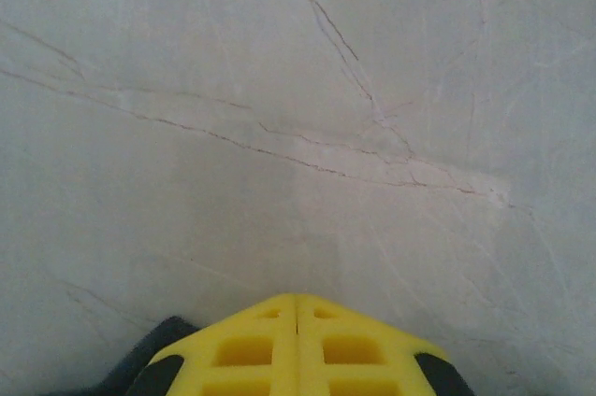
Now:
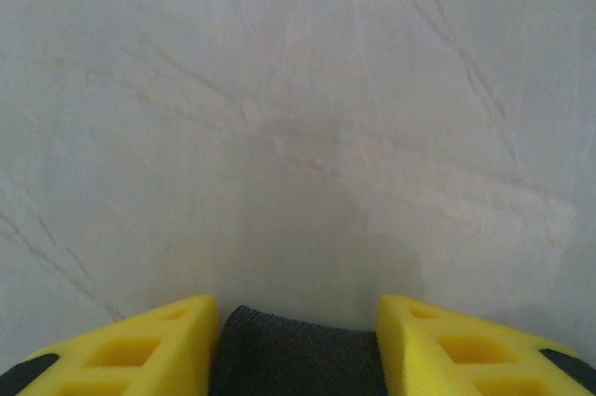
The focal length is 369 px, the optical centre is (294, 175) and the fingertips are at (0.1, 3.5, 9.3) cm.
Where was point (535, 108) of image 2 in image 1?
[388, 51]
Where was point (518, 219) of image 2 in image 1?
[381, 160]
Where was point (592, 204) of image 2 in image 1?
[451, 142]
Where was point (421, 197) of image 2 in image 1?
[283, 146]
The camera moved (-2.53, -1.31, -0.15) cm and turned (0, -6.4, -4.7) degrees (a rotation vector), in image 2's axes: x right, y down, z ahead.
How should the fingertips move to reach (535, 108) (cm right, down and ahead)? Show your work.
In image 1: (388, 51)
Lens distortion: small
With the camera's turn undone = (388, 51) rotated by (0, 6.4, 4.7) degrees = (444, 57)
Parallax in x = 444 - 535 = -91 px
Pixels from centre = 444 - 294 = 150 px
Depth = (focal length * move right - pixels from centre * move ahead) / parallax = (369 * (-2.53) - 150 * (-0.15)) / (-91) = (-933.57 - (-22.5)) / (-91) = -911.07 / (-91) = 10.0 cm
Right of the camera = (x - centre x) * depth / focal length = (535 - 294) * 10.0 / 369 = 6.5 cm
Down from the camera = (y - centre y) * depth / focal length = (108 - 175) * 10.0 / 369 = -1.8 cm
Offset = (right, down, depth) - fingertips = (6.5, -1.8, 10.0) - (0.1, 3.5, 9.3) = (6.4, -5.3, 0.7) cm
Is that point where the fingertips would close? no
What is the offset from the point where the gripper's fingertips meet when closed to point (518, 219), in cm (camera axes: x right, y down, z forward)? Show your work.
In image 1: (381, 160)
Lens distortion: small
With the camera's turn undone = (381, 160) rotated by (0, 6.4, 4.7) degrees = (427, 169)
Parallax in x = 427 - 518 = -91 px
Pixels from centre = 427 - 294 = 133 px
Depth = (focal length * move right - pixels from centre * move ahead) / parallax = (369 * (-2.53) - 133 * (-0.15)) / (-91) = (-933.57 - (-19.95)) / (-91) = -913.62 / (-91) = 10.0 cm
Right of the camera = (x - centre x) * depth / focal length = (518 - 294) * 10.0 / 369 = 6.1 cm
Down from the camera = (y - centre y) * depth / focal length = (219 - 175) * 10.0 / 369 = 1.2 cm
Offset = (right, down, depth) - fingertips = (6.1, 1.2, 10.0) - (0.1, 3.5, 9.3) = (6.0, -2.3, 0.7) cm
Is that point where the fingertips would close? no
